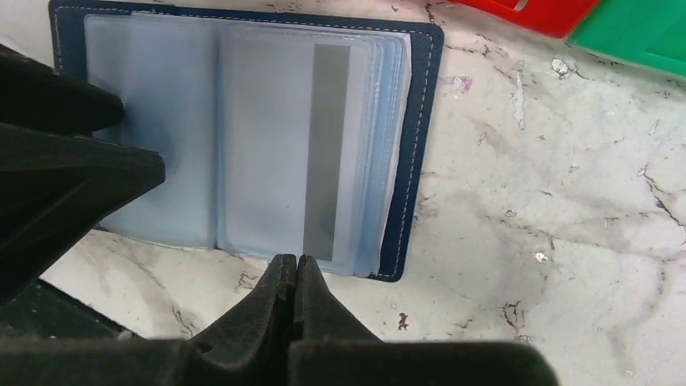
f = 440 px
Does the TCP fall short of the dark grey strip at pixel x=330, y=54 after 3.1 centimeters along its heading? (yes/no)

yes

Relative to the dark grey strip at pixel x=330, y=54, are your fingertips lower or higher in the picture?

lower

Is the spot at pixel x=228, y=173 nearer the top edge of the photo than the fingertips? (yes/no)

yes

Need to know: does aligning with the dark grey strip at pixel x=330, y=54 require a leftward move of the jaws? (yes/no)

no

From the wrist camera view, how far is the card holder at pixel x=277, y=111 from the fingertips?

6.1 centimeters

